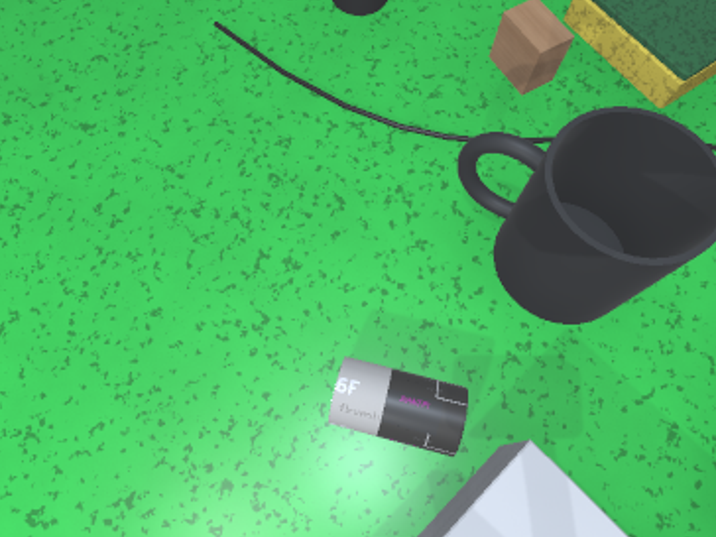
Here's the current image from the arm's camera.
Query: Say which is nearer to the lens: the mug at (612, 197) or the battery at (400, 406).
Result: The battery.
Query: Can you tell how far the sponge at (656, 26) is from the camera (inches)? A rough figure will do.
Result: Roughly 13 inches.
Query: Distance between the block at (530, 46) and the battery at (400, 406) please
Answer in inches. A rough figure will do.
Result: Roughly 9 inches.
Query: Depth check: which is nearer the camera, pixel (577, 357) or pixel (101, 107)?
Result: Pixel (577, 357).
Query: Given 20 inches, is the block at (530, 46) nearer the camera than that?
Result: Yes.
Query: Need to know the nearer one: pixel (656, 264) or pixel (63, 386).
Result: Pixel (656, 264).
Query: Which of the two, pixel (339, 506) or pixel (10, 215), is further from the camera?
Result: Pixel (10, 215).
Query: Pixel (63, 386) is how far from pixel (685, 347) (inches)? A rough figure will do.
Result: Roughly 13 inches.
